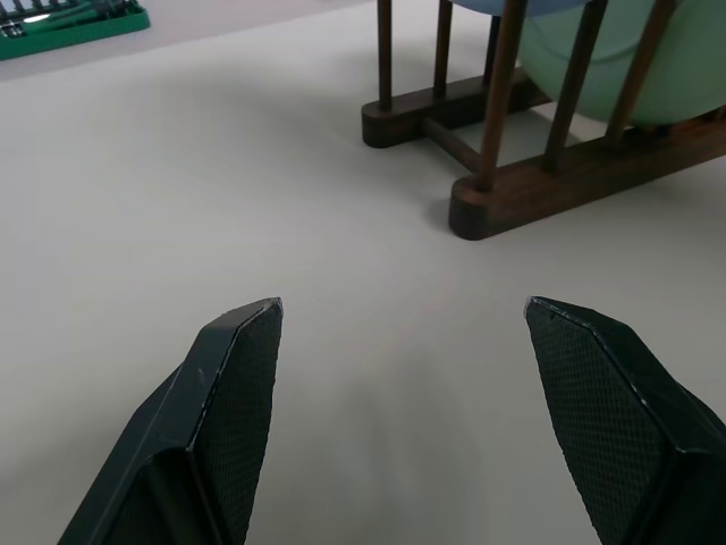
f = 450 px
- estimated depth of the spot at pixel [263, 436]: 8.3 centimetres
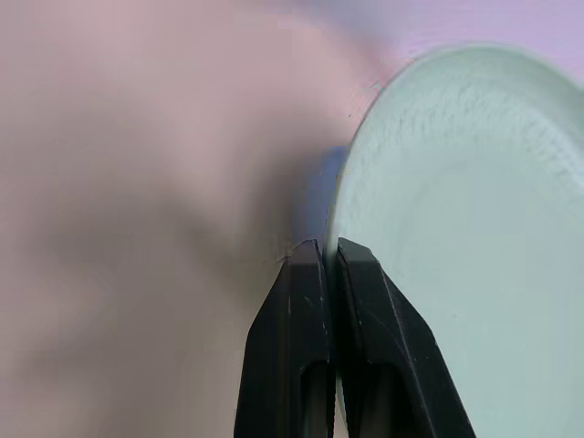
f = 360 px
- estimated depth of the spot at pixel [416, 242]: 12.9 centimetres
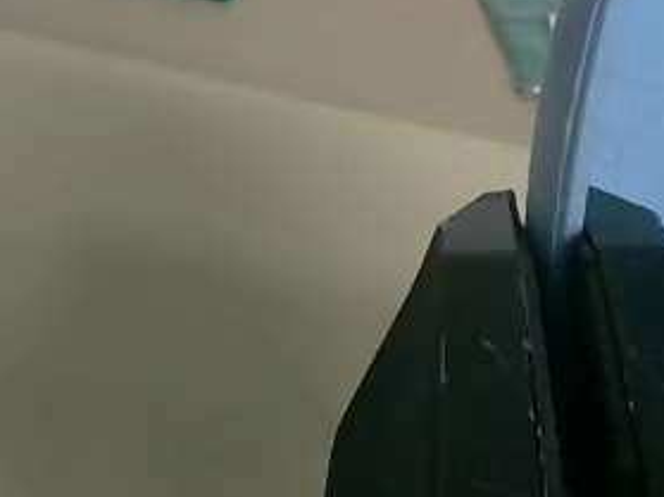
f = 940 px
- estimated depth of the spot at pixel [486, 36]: 62.6 centimetres
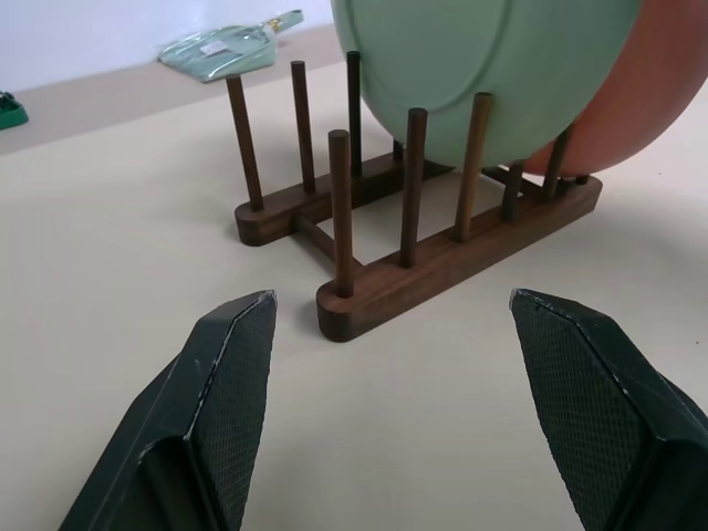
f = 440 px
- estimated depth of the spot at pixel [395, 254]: 22.3 centimetres
